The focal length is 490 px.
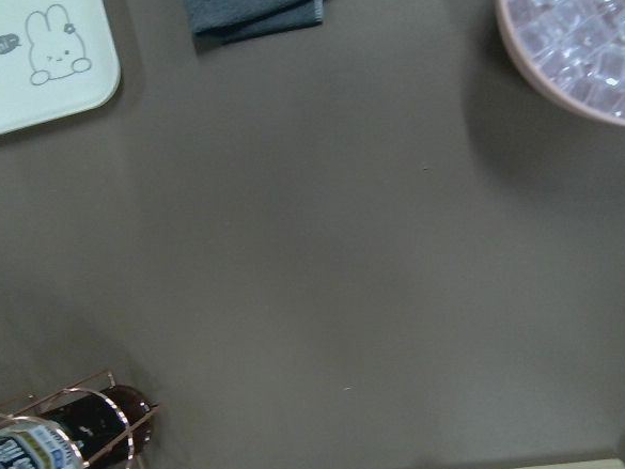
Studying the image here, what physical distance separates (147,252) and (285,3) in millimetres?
243

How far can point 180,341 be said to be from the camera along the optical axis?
1.476ft

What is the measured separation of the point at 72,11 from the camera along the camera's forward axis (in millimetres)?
427

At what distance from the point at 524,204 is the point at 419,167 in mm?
90

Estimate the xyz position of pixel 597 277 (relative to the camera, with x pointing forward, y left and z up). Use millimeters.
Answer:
(403, -233, -35)

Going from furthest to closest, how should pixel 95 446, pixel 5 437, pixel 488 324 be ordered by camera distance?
pixel 488 324 > pixel 95 446 > pixel 5 437

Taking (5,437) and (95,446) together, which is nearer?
(5,437)

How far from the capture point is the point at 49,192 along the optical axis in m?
0.45

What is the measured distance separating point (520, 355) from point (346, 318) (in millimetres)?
149

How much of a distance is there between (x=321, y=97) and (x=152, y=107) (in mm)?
147

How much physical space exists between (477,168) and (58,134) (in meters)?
0.36

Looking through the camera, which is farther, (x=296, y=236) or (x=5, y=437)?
(x=296, y=236)

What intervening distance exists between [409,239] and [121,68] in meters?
0.29

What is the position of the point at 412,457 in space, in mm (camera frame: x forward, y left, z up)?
(435, -89, -197)

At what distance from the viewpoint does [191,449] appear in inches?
18.08

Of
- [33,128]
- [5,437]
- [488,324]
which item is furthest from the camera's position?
[33,128]

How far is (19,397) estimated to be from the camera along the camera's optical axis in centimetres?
47.4

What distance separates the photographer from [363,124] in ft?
1.35

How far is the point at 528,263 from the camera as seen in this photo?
0.41 metres

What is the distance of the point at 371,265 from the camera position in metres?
0.42

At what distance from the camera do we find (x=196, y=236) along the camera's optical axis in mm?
437

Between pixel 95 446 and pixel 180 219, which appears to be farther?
pixel 180 219

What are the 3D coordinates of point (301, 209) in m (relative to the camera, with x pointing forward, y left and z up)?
(0.424, 0.009, 0.021)
